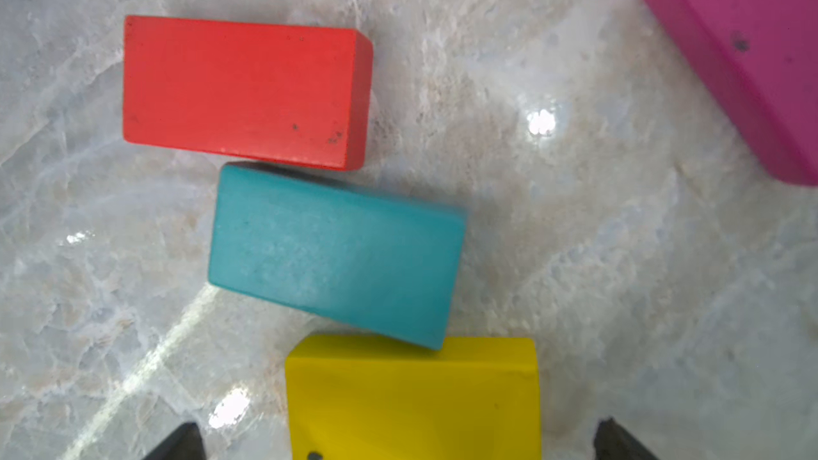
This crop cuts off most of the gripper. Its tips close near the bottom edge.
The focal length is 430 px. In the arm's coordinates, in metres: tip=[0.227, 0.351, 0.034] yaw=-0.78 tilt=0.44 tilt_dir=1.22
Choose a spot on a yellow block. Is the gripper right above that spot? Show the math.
Yellow block: pixel (414, 418)
Where the gripper would land: (413, 428)
Offset right in the image ≈ 0.000 m
Offset up in the image ≈ 0.003 m
Image right, in the arm's axes = (cos(yaw), sin(yaw)) = (cos(-0.78), sin(-0.78)) = (0.711, -0.703)
Image up, in the arm's axes = (-sin(yaw), cos(yaw)) = (0.703, 0.711)
Move = offset right * image right + offset up * image up = 0.000 * (0.711, -0.703) + 0.003 * (0.703, 0.711) = (0.002, 0.002) m
Goal = tip + move = (0.227, 0.351) + (0.002, 0.002) = (0.229, 0.353) m
Distance to move = sqrt(0.002^2 + 0.002^2) = 0.003 m
Lined up (within 0.02 m)? 0.003 < 0.02, so yes
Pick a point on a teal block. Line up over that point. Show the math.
Teal block: pixel (337, 254)
Where the gripper would land: (413, 428)
Offset right in the image ≈ -0.019 m
Offset up in the image ≈ 0.038 m
Image right, in the arm's axes = (cos(yaw), sin(yaw)) = (cos(-0.78), sin(-0.78)) = (0.711, -0.703)
Image up, in the arm's axes = (-sin(yaw), cos(yaw)) = (0.703, 0.711)
Move = offset right * image right + offset up * image up = -0.019 * (0.711, -0.703) + 0.038 * (0.703, 0.711) = (0.013, 0.040) m
Goal = tip + move = (0.227, 0.351) + (0.013, 0.040) = (0.240, 0.391) m
Distance to move = sqrt(0.013^2 + 0.040^2) = 0.042 m
Lined up before the move (within 0.02 m)? 0.042 >= 0.02, so no
